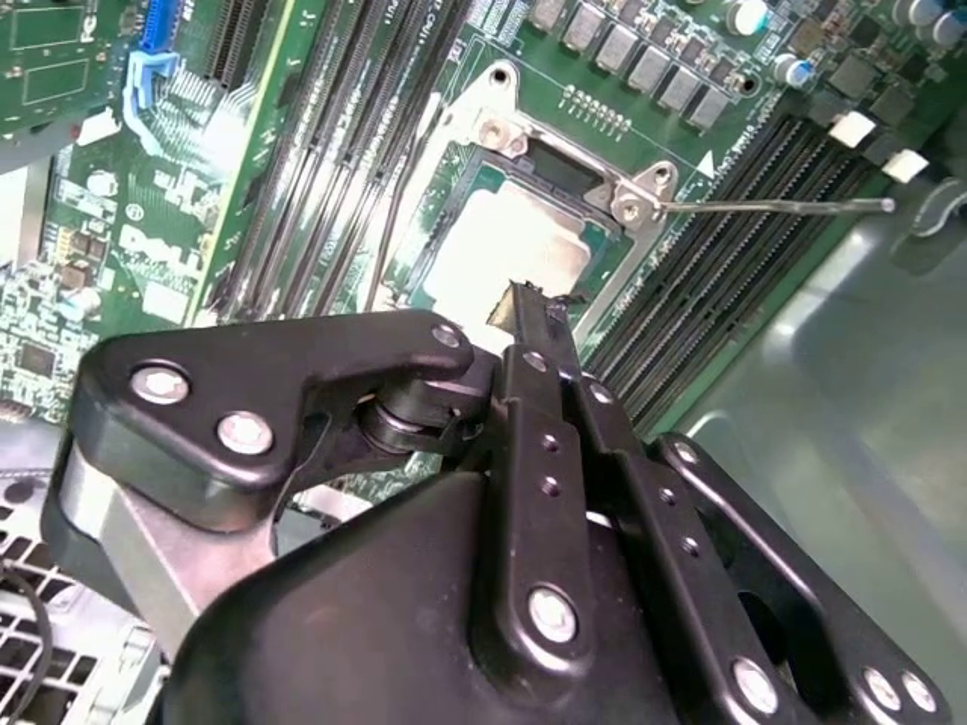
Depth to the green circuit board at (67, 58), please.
126 millimetres

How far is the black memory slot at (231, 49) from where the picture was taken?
153 millimetres

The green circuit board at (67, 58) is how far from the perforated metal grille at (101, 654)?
221 millimetres

